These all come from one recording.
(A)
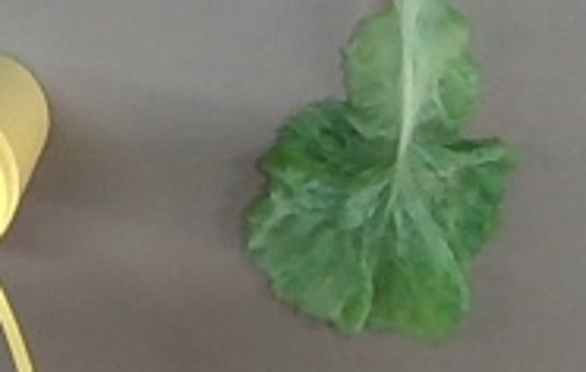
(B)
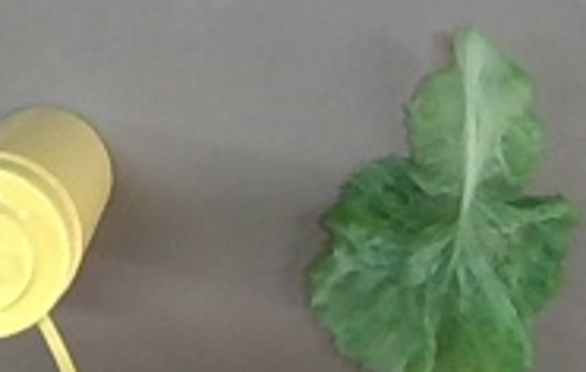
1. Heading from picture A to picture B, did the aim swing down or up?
up
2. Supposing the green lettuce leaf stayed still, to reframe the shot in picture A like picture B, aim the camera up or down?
up
